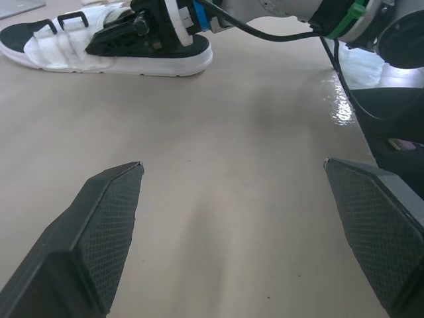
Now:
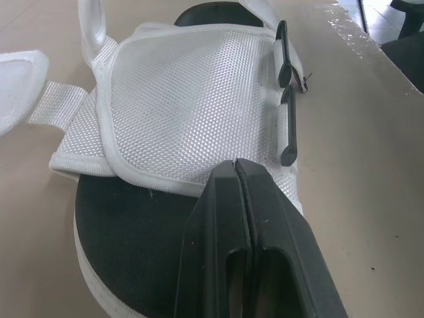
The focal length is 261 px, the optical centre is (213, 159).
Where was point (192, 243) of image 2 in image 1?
on the gripper
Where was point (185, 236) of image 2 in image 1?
on the gripper
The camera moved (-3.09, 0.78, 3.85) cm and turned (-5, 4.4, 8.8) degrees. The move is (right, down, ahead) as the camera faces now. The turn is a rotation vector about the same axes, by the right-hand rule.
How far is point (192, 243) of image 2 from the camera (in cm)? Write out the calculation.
In image 1: it moves with the camera, so can't triangulate
Depth by eye ≈ 6.3 cm
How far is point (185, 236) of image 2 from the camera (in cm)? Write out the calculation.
In image 1: it moves with the camera, so can't triangulate
Depth by eye ≈ 6.8 cm
